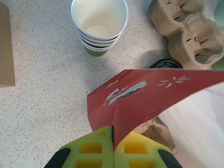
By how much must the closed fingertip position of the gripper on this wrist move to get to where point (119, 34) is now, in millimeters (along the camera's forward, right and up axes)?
(118, 10, 111)

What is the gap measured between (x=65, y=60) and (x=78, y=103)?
0.12 m

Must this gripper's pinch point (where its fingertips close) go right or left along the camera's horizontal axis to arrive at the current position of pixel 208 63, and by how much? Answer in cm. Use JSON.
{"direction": "right", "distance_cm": 22.1}

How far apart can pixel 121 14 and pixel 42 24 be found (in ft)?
0.82

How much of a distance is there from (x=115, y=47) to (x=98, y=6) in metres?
0.16

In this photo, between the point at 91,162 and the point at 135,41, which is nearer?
the point at 91,162

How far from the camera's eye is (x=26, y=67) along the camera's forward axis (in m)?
0.35

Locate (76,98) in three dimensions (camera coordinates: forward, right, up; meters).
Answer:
(0.362, -0.093, -0.038)

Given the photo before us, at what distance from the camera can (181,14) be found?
351 millimetres

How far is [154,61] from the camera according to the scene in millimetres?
399

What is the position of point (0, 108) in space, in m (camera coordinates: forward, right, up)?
(0.334, -0.276, -0.062)

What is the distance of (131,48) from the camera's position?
39.1cm

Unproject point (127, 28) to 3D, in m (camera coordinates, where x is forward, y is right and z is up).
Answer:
(0.393, 0.046, 0.160)

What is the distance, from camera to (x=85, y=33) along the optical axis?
0.671 ft

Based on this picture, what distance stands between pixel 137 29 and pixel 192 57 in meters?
0.17

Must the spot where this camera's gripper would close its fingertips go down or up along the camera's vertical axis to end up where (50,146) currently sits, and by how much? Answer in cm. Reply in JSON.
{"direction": "down", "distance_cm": 12.6}

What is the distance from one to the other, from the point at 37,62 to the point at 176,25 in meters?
0.35

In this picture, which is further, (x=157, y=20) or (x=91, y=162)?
(x=157, y=20)

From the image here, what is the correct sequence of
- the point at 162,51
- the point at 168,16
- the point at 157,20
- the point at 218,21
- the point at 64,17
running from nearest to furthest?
the point at 168,16, the point at 157,20, the point at 64,17, the point at 162,51, the point at 218,21

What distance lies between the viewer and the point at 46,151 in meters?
0.34

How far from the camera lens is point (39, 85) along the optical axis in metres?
0.35

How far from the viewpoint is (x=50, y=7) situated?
365mm

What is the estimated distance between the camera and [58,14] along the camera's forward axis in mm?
367

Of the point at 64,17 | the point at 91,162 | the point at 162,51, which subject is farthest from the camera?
the point at 162,51

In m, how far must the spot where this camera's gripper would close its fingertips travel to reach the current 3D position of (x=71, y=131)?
0.30

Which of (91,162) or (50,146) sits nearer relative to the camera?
(91,162)

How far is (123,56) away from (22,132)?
32.8cm
